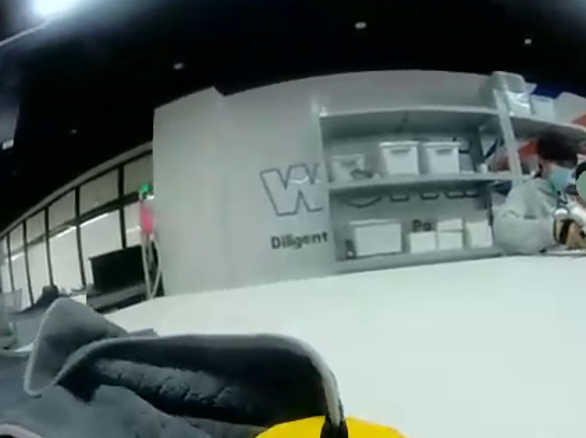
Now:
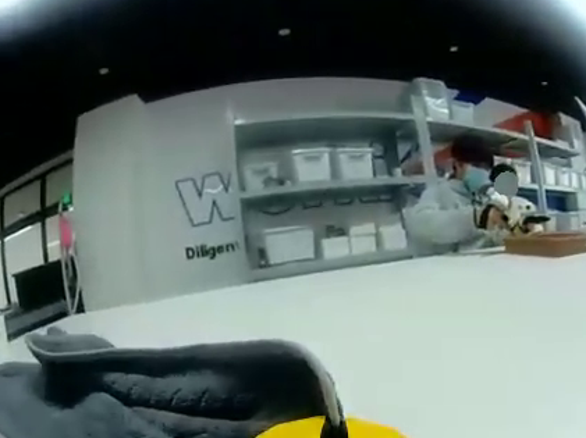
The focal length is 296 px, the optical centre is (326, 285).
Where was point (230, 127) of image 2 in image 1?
[316, 119]
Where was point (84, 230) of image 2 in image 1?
[164, 217]
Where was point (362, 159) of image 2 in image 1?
[449, 153]
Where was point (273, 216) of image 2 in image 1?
[360, 208]
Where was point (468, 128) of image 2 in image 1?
[549, 124]
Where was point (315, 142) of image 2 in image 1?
[401, 135]
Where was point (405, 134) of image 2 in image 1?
[489, 129]
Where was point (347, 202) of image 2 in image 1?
[433, 197]
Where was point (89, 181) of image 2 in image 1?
[171, 171]
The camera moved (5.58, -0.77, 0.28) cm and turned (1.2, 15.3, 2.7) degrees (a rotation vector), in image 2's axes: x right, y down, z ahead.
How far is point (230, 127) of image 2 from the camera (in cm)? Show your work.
In image 1: (316, 119)
Lens distortion: too large to triangulate
Estimated depth ≈ 180.3 cm
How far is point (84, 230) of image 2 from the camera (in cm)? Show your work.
In image 1: (164, 217)
Lens distortion: too large to triangulate
Estimated depth ≈ 200.4 cm
